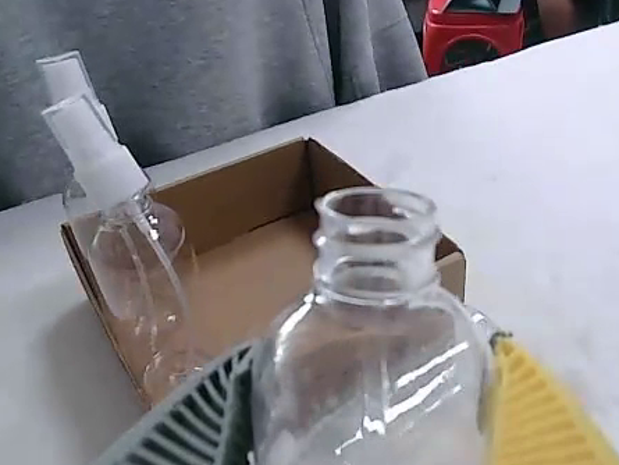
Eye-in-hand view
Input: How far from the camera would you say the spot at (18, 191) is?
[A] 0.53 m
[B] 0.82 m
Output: [A]
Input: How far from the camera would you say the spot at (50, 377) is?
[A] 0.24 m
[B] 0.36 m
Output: [B]
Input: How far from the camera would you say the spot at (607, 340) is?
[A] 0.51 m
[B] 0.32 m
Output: [B]
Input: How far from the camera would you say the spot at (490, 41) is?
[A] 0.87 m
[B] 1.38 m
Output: [B]
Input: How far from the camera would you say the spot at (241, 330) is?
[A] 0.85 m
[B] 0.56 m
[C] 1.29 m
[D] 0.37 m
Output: [D]
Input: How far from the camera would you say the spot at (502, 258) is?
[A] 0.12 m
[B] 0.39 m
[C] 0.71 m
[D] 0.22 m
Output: [B]
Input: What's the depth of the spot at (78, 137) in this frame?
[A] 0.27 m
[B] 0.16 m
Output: [A]
